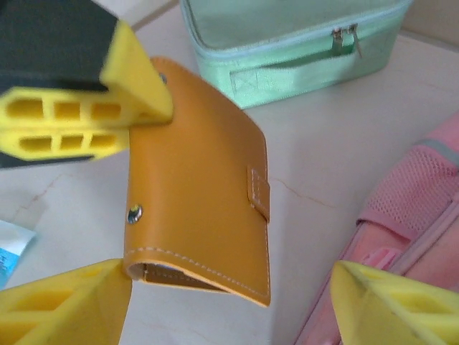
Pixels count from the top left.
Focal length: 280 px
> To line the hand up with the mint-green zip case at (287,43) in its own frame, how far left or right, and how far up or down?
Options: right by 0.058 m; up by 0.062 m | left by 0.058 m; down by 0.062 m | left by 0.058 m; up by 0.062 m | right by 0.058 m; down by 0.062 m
right by 0.058 m; up by 0.062 m
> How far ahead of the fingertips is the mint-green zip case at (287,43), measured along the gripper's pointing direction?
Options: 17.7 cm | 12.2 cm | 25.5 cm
25.5 cm
